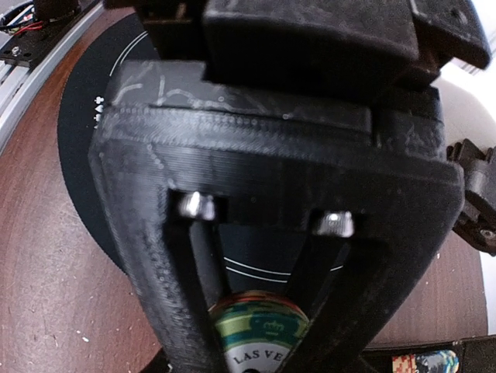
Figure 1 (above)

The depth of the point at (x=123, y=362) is 14.0 centimeters.
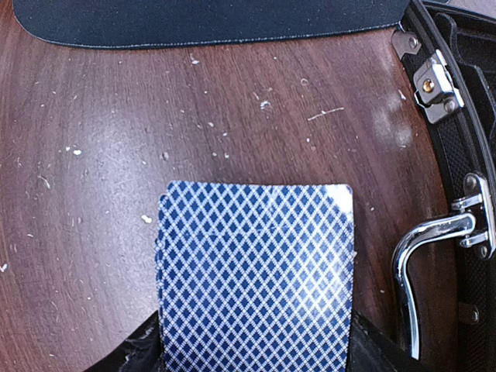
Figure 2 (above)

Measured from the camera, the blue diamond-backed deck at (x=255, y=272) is 7.7 centimeters away.
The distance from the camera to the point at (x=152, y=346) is 7.3 centimeters.
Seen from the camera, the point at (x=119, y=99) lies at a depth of 11.2 centimeters.
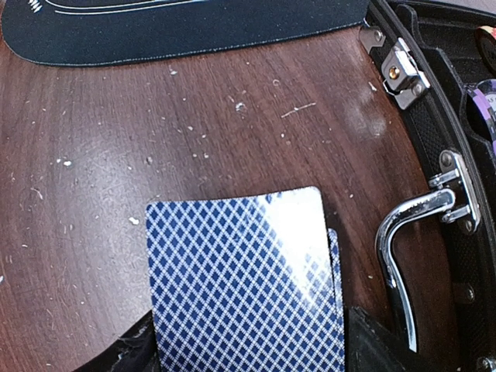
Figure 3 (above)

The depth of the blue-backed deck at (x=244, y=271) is 7.8 centimeters.
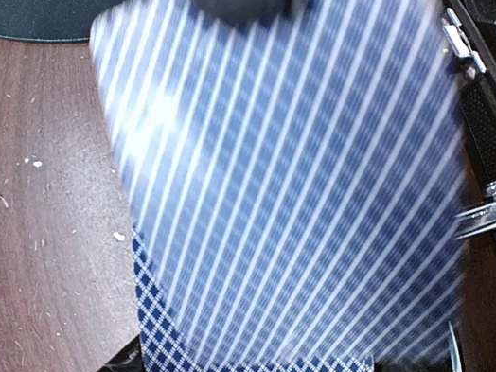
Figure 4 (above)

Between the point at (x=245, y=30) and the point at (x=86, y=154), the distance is 9.4 centimeters.
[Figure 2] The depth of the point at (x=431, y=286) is 9.6 centimeters.
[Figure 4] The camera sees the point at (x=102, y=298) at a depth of 10.2 centimeters.
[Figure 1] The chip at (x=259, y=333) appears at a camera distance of 6.8 centimeters.
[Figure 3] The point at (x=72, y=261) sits 10.0 centimeters from the camera.
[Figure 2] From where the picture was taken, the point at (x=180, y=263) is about 7.7 centimeters away.
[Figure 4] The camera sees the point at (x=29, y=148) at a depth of 11.6 centimeters.
